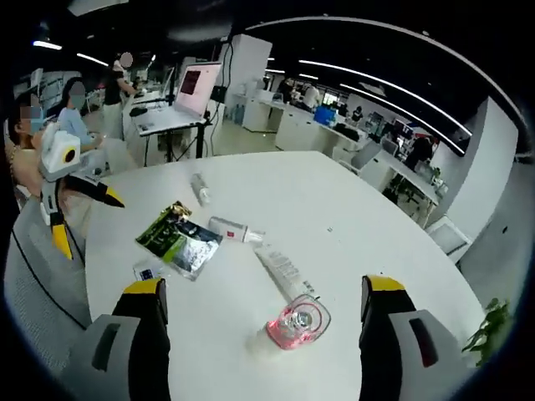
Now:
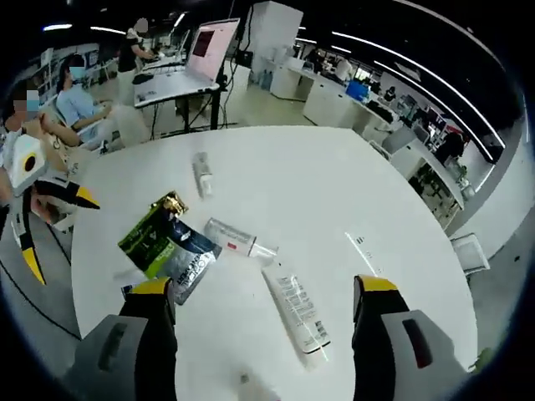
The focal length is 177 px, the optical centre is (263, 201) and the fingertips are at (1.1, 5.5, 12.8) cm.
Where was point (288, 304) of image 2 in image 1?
[279, 271]
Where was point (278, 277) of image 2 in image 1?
[269, 254]
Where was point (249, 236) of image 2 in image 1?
[242, 226]
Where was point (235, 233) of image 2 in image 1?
[232, 225]
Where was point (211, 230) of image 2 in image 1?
[213, 225]
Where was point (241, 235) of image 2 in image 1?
[236, 226]
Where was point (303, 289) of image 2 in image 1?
[288, 259]
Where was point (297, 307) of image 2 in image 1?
[285, 272]
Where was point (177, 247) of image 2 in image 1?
[187, 238]
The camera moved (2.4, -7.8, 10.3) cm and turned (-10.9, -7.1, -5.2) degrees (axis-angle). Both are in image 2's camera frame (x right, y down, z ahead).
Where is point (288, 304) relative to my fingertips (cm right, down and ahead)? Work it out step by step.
In image 1: (279, 271)
Lens distortion: too large to triangulate
Estimated depth ≈ 22.6 cm
Right of the camera ≈ 3.7 cm
Down from the camera ≈ 15.2 cm
From the fingertips = (right, down, depth) - fingertips = (3.7, 15.2, 22.6) - (1.1, 5.5, 12.8) = (2.6, 9.7, 9.8) cm
Would the fingertips close on that exact spot? no
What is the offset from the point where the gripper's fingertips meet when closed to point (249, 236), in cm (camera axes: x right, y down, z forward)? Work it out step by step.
In image 1: (242, 226)
Lens distortion: small
Without the rotation = (242, 226) rotated by (10.9, 7.1, 5.2) degrees = (264, 191)
Disparity in y = 191 - 236 = -45 px
Pixels from centre = 191 - 201 = -10 px
Depth = (focal length * move down - pixels from centre * move ahead) / disparity = (177 * (-7.8) - (-10) * 10.3) / (-45) = (-1380.6 - (-103)) / (-45) = -1277.6 / (-45) = 28.4 cm
Right of the camera = (x - centre x) * depth / focal length = (249 - 263) * 28.4 / 177 = -2.2 cm
Down from the camera = (y - centre y) * depth / focal length = (236 - 201) * 28.4 / 177 = 5.6 cm
From the fingertips = (right, down, depth) - fingertips = (-2.2, 5.6, 28.4) - (1.1, 5.5, 12.8) = (-3.3, 0.1, 15.6) cm
Would the fingertips close on that exact spot? no
